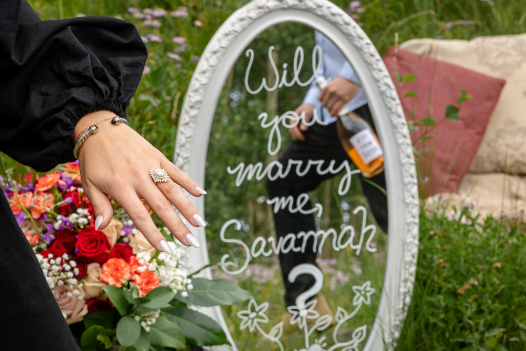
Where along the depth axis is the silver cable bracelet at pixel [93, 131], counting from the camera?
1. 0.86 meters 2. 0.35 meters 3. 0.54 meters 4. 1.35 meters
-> 1
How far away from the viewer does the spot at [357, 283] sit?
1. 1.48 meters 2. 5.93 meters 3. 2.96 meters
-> 1
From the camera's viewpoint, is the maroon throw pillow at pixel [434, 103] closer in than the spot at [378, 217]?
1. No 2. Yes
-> 1
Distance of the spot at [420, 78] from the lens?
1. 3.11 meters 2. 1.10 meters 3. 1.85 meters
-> 3
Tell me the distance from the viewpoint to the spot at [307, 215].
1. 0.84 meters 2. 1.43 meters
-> 2
